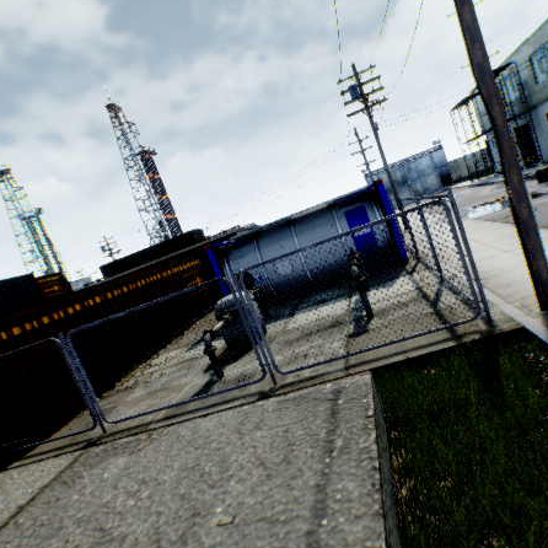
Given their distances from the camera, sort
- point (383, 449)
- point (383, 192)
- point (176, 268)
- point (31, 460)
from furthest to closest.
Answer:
point (176, 268) → point (383, 192) → point (31, 460) → point (383, 449)

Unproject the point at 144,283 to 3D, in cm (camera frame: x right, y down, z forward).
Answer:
(-482, 36, 1485)

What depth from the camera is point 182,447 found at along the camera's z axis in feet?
15.9

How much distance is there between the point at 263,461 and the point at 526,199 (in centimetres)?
511

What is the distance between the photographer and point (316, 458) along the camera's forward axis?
3.57 metres

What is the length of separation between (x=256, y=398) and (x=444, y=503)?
4.04m

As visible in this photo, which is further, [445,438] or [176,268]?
[176,268]

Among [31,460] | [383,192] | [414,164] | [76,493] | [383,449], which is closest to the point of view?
[383,449]

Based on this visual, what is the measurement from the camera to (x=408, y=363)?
6.12 m

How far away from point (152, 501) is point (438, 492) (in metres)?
2.72

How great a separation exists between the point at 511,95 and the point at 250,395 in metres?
42.7

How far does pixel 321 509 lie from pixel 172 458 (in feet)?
7.75

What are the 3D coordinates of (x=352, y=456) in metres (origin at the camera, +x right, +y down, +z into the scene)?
(0.69, 1.61, 3.40)

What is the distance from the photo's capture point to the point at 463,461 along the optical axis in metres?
3.57

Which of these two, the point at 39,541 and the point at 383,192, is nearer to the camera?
the point at 39,541

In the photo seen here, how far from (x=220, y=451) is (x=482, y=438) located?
271 centimetres

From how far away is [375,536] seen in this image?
2.50 m

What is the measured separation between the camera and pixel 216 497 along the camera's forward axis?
11.8ft

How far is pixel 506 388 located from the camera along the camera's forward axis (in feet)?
13.9

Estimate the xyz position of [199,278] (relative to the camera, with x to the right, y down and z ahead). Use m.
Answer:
(-3.62, 0.24, 19.40)

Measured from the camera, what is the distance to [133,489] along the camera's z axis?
4.30 meters

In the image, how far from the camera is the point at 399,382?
5604mm

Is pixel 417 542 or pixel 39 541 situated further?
pixel 39 541
